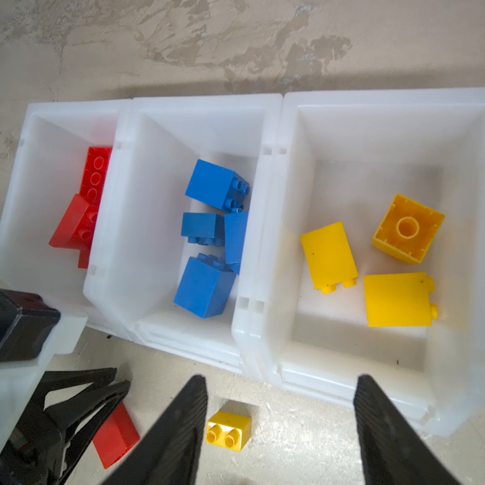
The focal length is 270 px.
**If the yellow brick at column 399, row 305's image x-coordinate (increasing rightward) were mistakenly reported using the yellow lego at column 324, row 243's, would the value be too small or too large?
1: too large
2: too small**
2

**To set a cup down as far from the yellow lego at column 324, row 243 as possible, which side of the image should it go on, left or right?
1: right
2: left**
2

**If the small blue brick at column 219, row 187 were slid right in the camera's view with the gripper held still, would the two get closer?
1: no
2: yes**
2

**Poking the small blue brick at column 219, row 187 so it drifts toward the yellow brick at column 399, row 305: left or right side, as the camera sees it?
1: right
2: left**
2

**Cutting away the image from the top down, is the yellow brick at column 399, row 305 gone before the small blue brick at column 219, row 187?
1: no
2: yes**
1

